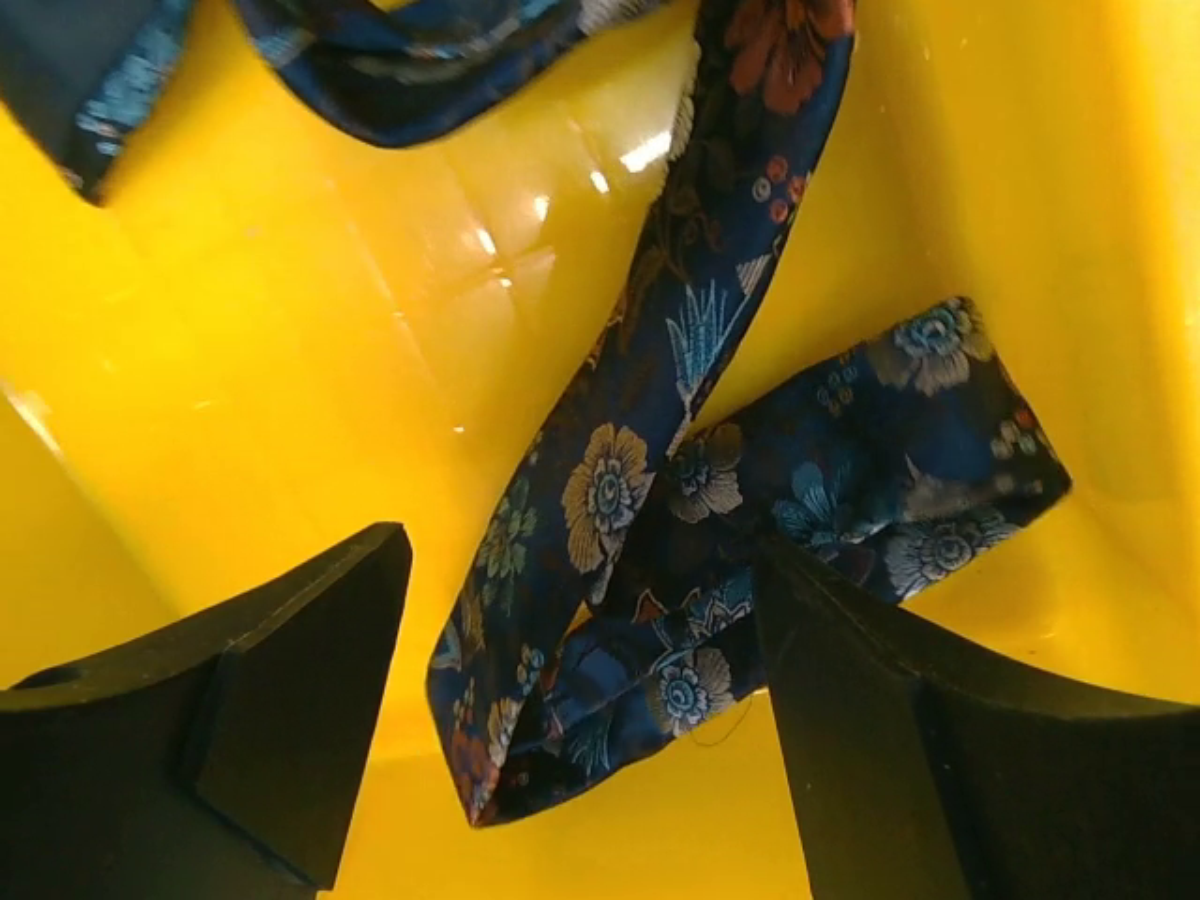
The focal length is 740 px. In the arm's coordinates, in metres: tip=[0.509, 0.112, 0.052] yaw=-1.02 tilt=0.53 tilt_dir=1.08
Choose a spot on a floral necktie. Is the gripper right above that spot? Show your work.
Floral necktie: at (597, 636)
Going straight down, the gripper lands at: (573, 551)
Error right in the image ≈ 0.003 m
Error up in the image ≈ -0.023 m
Image right, in the arm's axes = (cos(yaw), sin(yaw)) = (cos(-1.02), sin(-1.02)) = (0.523, -0.852)
Image up, in the arm's axes = (-sin(yaw), cos(yaw)) = (0.852, 0.523)
Move = error right × image right + error up × image up = 0.003 × (0.523, -0.852) + (-0.023) × (0.852, 0.523) = (-0.018, -0.015) m
Goal = tip + move = (0.509, 0.112) + (-0.018, -0.015) = (0.491, 0.097) m
Distance to move = √((-0.018)² + (-0.015)²) = 0.023 m
Lined up (within 0.02 m)? 0.023 ≥ 0.02, so no
